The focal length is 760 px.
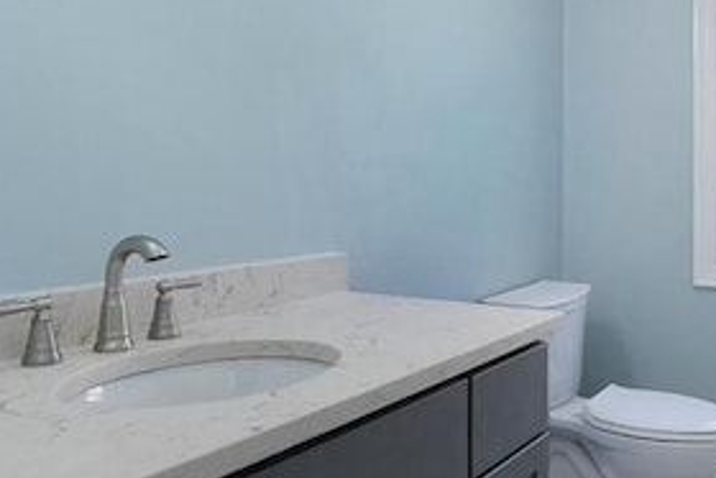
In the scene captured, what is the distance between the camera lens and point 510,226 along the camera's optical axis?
99.2 inches

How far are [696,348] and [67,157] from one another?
2197 millimetres

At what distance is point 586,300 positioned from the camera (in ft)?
8.82

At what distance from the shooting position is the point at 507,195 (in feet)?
8.21

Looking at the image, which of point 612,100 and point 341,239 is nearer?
point 341,239

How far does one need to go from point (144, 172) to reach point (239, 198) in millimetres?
221

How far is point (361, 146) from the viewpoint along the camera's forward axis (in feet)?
6.12

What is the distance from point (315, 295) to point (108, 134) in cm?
58

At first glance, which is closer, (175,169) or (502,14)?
(175,169)

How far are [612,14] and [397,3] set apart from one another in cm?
115

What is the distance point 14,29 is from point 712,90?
221 cm

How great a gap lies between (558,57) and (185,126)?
5.86ft

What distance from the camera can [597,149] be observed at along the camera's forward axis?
2779 mm

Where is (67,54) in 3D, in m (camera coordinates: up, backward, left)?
(0.30, -1.27, 0.46)

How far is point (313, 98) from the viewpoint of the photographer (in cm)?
172

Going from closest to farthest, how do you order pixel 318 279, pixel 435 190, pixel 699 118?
pixel 318 279, pixel 435 190, pixel 699 118

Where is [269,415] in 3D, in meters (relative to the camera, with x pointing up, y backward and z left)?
(-0.19, -0.88, 0.09)

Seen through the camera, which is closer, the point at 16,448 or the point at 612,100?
the point at 16,448

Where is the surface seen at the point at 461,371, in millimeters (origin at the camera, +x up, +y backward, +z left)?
(-199, -1164, -163)

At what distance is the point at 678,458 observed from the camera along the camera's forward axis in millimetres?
2043

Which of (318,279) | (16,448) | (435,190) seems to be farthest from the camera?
(435,190)

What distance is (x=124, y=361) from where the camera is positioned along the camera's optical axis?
122cm

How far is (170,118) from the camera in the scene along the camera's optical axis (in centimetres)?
143
